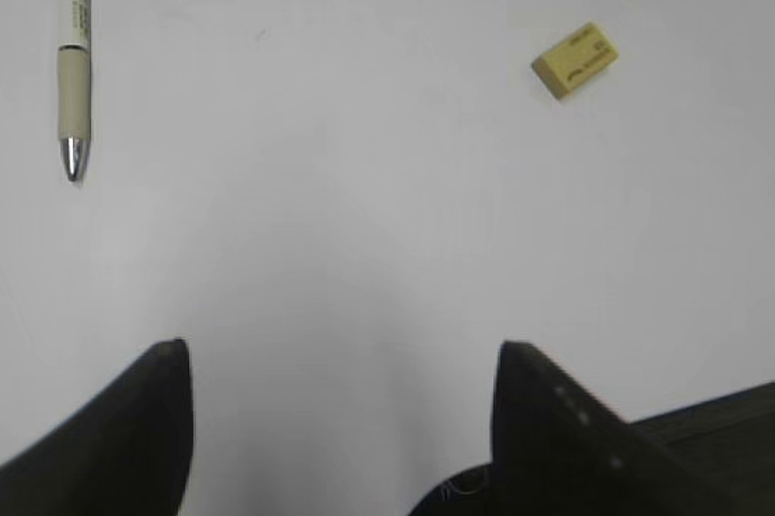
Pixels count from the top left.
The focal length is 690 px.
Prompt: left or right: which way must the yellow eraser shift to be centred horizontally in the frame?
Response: Left

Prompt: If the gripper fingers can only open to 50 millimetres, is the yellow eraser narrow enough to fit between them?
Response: Yes

